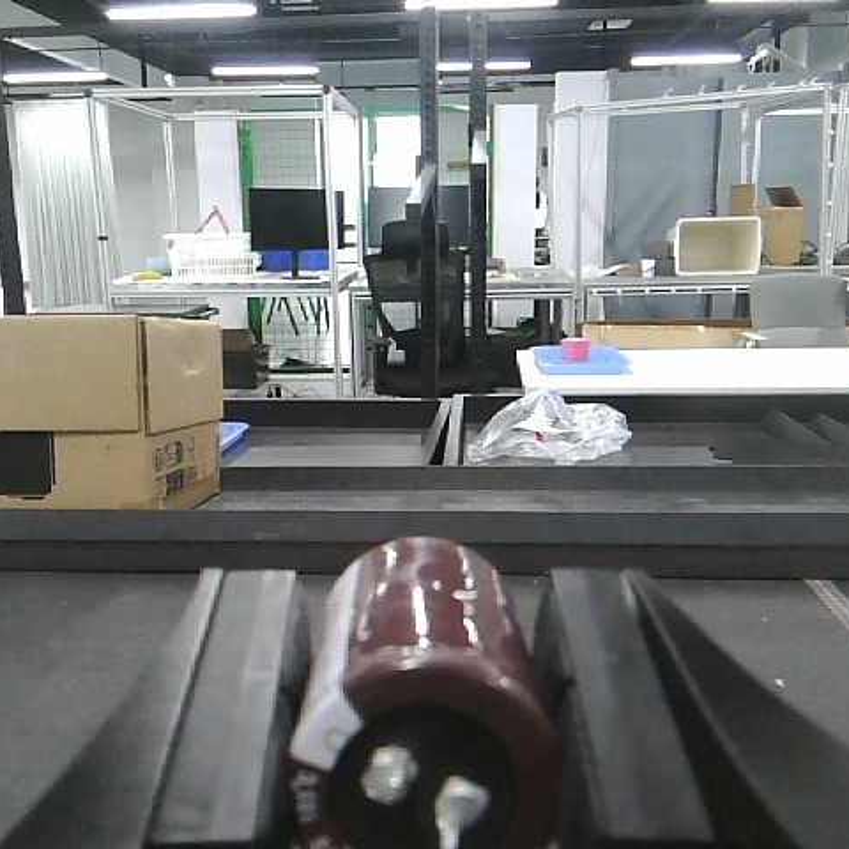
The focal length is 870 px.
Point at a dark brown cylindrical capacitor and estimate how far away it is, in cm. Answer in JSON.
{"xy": [421, 692], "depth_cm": 8.7}
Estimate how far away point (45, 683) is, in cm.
76.3
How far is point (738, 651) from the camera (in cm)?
77.9
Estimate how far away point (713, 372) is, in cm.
202.9
